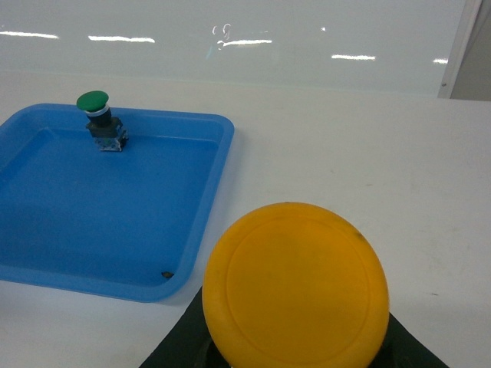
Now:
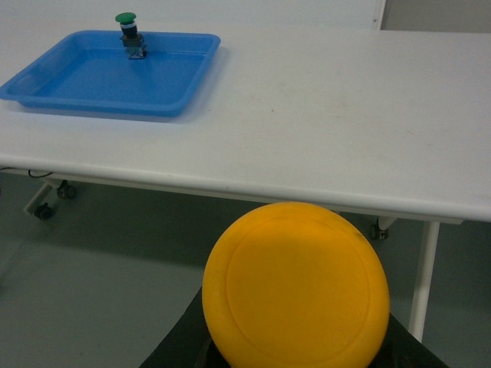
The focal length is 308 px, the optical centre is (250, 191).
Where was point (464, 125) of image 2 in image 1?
out of view
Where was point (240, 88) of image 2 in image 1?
hidden
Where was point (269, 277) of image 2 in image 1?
moved
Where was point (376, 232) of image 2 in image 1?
hidden
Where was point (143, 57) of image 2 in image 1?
[120, 148]
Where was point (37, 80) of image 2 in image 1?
out of view
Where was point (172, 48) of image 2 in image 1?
[163, 133]
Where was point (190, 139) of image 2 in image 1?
hidden
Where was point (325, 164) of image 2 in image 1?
out of view
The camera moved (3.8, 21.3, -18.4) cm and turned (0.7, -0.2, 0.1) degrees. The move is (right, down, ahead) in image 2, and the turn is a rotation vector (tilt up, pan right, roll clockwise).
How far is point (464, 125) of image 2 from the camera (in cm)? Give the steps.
Same point in image 1: out of view, so can't triangulate
Depth by eye ≈ 44.8 cm
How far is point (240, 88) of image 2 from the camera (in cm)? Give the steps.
Same point in image 1: hidden, so can't triangulate
Depth by eye ≈ 52.9 cm
